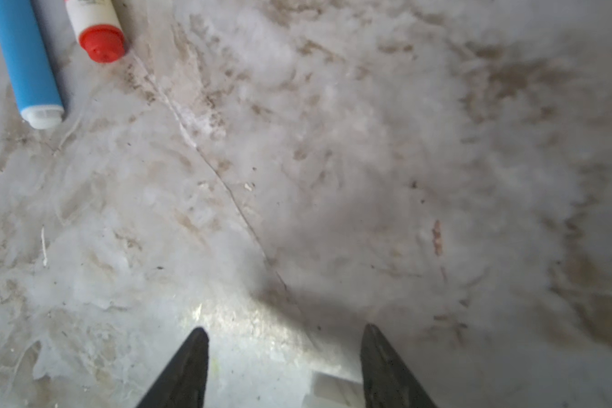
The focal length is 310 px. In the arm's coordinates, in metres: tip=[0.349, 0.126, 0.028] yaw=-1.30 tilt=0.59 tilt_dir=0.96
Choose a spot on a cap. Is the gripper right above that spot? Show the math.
Cap: pixel (101, 40)
Going straight down, the gripper lands at: (295, 323)
Error right in the picture ≈ -0.071 m
Error up in the picture ≈ 0.095 m
Picture right, in the arm's axes = (cos(yaw), sin(yaw)) = (cos(-1.30), sin(-1.30)) = (0.267, -0.964)
Picture up, in the arm's axes = (-sin(yaw), cos(yaw)) = (0.964, 0.267)
Move = error right * picture right + error up * picture up = -0.071 * (0.267, -0.964) + 0.095 * (0.964, 0.267) = (0.073, 0.094) m
Target = tip + move = (0.349, 0.126) + (0.073, 0.094) = (0.422, 0.220) m
Length of the move = sqrt(0.073^2 + 0.094^2) = 0.119 m
Lined up (within 0.02 m)? 0.119 >= 0.02, so no
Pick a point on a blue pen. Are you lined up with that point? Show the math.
Blue pen: pixel (38, 99)
Going straight down, the gripper lands at: (295, 323)
Error right in the picture ≈ -0.112 m
Error up in the picture ≈ 0.077 m
Picture right, in the arm's axes = (cos(yaw), sin(yaw)) = (cos(-1.30), sin(-1.30)) = (0.267, -0.964)
Picture up, in the arm's axes = (-sin(yaw), cos(yaw)) = (0.964, 0.267)
Move = error right * picture right + error up * picture up = -0.112 * (0.267, -0.964) + 0.077 * (0.964, 0.267) = (0.044, 0.129) m
Target = tip + move = (0.349, 0.126) + (0.044, 0.129) = (0.393, 0.255) m
Length of the move = sqrt(0.044^2 + 0.129^2) = 0.136 m
Lined up (within 0.02 m)? 0.136 >= 0.02, so no
